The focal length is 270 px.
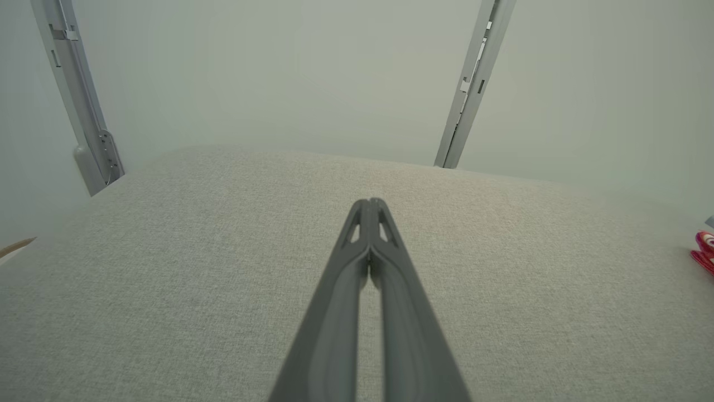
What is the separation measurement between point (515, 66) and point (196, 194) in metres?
0.772

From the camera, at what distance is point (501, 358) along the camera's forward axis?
0.701 ft

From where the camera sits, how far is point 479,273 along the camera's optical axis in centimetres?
28.2

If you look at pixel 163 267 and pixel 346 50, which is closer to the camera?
pixel 163 267

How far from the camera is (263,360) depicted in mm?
193

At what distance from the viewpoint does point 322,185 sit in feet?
1.275

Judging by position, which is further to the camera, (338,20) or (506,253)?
(338,20)

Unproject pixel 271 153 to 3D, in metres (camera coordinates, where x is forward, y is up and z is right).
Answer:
(0.480, 0.068, -0.150)

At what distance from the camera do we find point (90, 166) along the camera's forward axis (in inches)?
26.85

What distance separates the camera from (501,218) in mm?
371

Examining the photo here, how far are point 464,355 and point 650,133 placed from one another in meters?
1.006

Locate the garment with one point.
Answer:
(703, 252)

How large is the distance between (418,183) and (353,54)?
0.423 m

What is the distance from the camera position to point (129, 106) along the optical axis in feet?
2.413

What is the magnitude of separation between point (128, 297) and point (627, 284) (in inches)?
19.83

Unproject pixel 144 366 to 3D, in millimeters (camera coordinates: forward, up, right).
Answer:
(179, -121, -147)

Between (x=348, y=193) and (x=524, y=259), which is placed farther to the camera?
(x=348, y=193)

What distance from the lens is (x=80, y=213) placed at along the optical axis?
310mm
